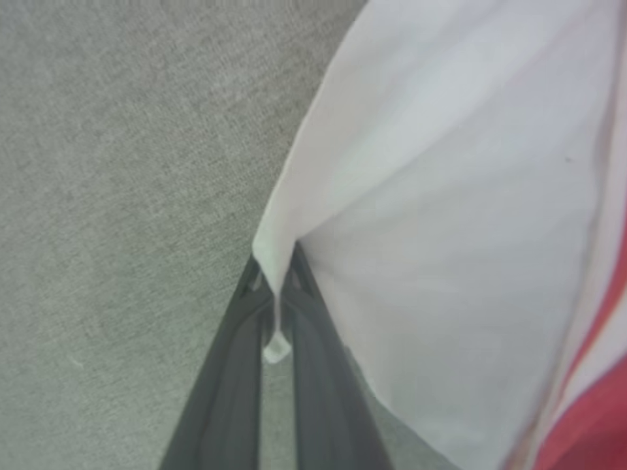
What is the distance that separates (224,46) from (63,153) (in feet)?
0.24

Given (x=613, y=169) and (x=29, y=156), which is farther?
(x=29, y=156)

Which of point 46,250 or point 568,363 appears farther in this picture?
point 46,250

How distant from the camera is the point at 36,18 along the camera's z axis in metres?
0.10

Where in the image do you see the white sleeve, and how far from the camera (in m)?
(449,196), 0.090 m

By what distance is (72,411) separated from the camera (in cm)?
12.9

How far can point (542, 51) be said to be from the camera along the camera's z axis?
79mm

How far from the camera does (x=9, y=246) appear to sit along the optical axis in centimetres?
12.0

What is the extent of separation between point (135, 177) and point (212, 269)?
0.135 feet

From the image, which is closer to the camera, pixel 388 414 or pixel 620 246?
pixel 620 246

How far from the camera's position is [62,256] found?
0.12 meters

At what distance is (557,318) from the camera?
91 mm

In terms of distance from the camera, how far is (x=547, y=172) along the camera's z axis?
3.36 inches

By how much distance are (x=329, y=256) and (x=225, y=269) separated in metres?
0.04

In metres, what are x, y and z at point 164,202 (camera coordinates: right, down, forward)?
(-0.050, -0.011, 0.103)

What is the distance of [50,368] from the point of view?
0.13 m

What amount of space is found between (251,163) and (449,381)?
9.0cm

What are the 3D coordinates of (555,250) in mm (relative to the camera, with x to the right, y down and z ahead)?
(65, 4, 89)
